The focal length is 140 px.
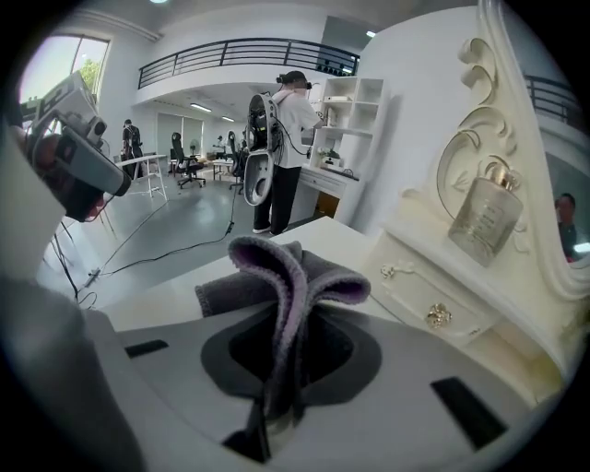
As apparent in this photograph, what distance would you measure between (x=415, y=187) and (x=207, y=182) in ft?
12.043

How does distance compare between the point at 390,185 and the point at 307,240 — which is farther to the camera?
the point at 390,185

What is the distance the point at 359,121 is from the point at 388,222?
179.1 centimetres

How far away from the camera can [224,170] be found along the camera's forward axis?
331.8 cm

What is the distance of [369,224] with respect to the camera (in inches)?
57.75

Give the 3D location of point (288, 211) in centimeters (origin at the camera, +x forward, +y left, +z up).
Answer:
(127.3, 5.0, 20.2)

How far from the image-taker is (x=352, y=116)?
3.822ft

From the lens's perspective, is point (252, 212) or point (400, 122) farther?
point (252, 212)

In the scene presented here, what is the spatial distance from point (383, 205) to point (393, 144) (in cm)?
65.5

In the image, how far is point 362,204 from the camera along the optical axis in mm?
1587

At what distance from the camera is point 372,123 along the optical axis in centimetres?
112.4

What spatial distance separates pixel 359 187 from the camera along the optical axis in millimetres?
1441

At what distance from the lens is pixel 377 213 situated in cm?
135.0

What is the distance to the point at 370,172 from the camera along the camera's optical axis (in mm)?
1422

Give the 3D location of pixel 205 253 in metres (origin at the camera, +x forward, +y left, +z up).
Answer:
(1.160, 0.820, -0.183)

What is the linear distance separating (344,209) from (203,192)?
254.3 centimetres

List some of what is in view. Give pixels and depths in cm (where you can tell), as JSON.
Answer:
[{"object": "cloth", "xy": [286, 268]}, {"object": "tabletop", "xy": [327, 239], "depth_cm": 23.7}, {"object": "glass bottle", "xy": [484, 217]}]

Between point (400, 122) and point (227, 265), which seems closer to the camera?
point (227, 265)
